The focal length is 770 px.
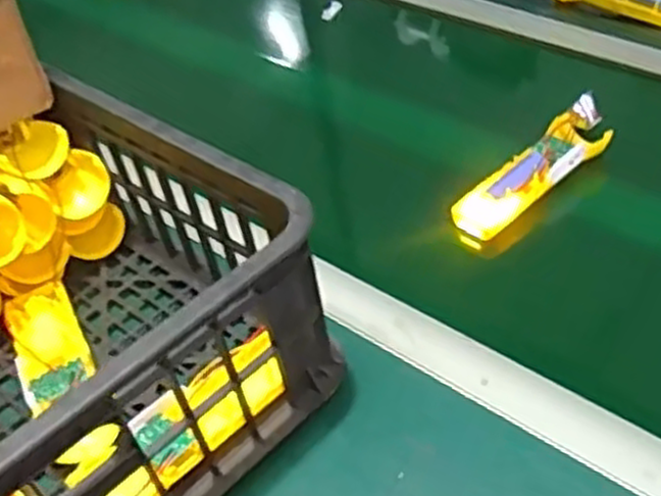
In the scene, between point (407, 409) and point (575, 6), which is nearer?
point (407, 409)

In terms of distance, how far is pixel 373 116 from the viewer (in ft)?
4.18

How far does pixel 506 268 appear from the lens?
53.65 inches

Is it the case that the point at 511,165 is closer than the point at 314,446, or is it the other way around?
the point at 314,446

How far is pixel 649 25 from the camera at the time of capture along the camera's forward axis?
835 mm

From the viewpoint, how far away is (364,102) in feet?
4.14

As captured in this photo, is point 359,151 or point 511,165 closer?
point 511,165

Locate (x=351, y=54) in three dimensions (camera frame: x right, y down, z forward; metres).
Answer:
(0.036, -0.291, 1.213)

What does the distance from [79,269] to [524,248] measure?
0.93m

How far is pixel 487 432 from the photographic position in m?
0.46

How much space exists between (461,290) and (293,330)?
95.4 centimetres

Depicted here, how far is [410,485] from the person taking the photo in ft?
1.47

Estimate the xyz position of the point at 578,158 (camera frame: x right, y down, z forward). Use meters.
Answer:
(0.211, -0.076, 0.643)

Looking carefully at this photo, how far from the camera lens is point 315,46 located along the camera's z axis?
1.19 metres

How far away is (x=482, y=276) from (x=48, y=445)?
109.4 cm

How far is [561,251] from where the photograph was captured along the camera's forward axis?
136.7cm

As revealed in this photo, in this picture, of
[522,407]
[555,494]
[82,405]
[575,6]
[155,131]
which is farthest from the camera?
[575,6]

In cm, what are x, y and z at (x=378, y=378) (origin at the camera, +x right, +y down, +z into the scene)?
(3.3, 8.7, 50.7)

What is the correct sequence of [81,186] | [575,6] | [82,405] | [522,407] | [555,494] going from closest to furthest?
[82,405] → [555,494] → [522,407] → [81,186] → [575,6]

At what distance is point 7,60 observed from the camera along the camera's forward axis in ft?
1.81

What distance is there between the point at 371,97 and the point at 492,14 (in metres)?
0.32

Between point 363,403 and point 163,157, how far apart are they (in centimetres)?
20.9

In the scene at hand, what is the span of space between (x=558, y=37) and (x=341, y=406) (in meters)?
0.61
